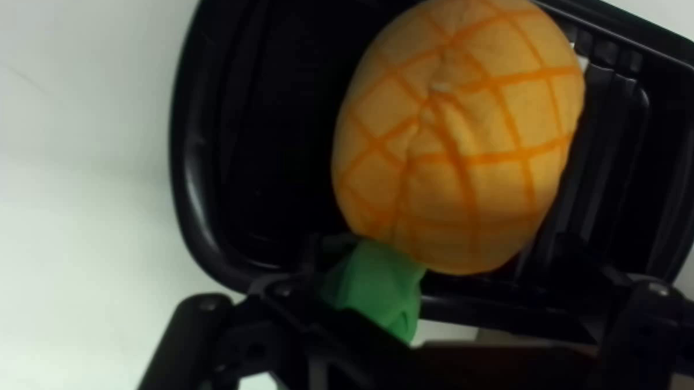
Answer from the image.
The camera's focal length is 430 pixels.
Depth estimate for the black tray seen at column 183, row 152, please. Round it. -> 15 centimetres
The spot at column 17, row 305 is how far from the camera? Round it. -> 17 centimetres
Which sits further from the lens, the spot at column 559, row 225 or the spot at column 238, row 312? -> the spot at column 559, row 225
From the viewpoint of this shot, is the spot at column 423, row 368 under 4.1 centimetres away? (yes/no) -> no
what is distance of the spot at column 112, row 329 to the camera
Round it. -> 18 centimetres
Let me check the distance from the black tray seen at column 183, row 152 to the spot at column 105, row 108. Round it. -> 5 centimetres
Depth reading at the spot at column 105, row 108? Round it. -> 17 centimetres
